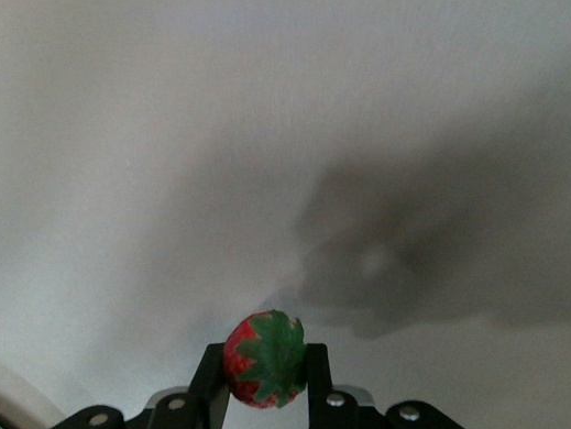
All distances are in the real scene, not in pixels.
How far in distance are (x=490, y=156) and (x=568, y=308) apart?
0.194 feet

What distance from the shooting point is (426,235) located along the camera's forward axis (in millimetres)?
145

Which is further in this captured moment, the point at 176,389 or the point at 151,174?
the point at 151,174

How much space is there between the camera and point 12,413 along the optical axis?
309 millimetres

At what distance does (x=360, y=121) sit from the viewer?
0.14m

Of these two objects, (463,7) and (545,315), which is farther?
(545,315)

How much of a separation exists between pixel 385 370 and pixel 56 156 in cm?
17.0

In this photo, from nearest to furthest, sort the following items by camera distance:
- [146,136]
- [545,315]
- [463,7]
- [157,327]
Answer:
1. [463,7]
2. [545,315]
3. [146,136]
4. [157,327]

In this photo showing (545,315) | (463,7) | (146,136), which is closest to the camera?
(463,7)

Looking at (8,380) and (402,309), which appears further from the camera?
(8,380)

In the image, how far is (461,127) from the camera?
128 millimetres

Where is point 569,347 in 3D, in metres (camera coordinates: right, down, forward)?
(0.098, 0.046, 0.144)

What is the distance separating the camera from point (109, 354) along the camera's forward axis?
0.24 metres

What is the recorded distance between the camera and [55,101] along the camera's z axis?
0.18 m

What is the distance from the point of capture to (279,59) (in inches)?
5.48

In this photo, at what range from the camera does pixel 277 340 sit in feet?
0.46

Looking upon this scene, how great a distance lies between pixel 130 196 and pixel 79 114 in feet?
0.13

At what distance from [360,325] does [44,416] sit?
0.25m

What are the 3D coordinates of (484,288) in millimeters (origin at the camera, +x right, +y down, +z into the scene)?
(69, 26, 146)

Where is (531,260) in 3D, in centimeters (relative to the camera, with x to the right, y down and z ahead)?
(8.0, 1.5, 13.6)

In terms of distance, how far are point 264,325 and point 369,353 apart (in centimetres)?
5.8

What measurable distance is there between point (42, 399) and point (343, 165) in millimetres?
269

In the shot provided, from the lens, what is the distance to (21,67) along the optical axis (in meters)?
0.18
